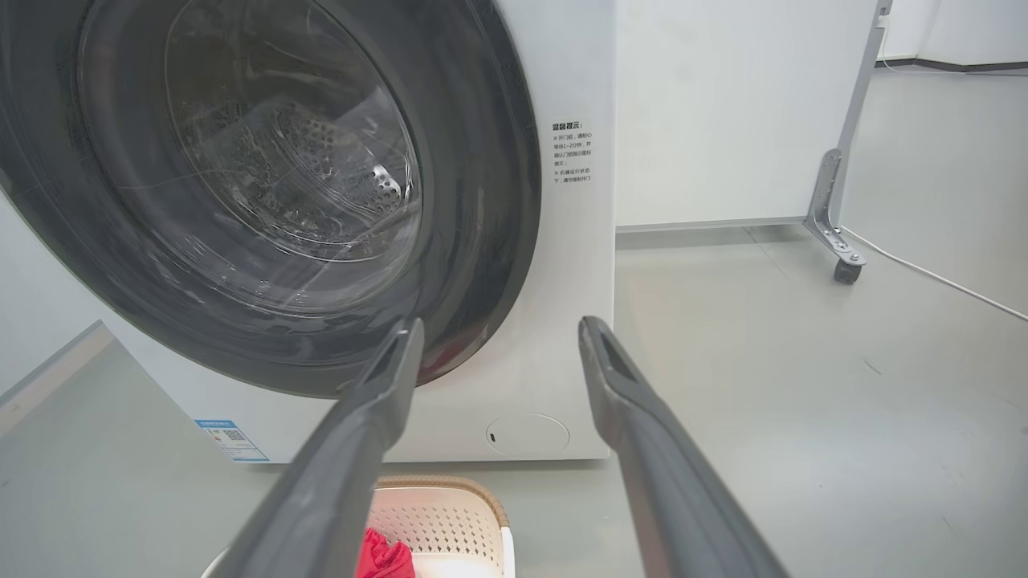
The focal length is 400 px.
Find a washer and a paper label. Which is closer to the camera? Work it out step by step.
Washer: pixel (305, 171), depth ≈ 39.1 cm
Paper label: pixel (569, 133), depth ≈ 30.3 cm
Depths: 30.3 < 39.1
Answer: paper label
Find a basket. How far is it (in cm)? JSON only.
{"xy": [437, 512], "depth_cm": 46.2}
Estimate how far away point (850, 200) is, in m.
1.137
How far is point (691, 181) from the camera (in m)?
0.915
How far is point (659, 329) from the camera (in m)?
0.820
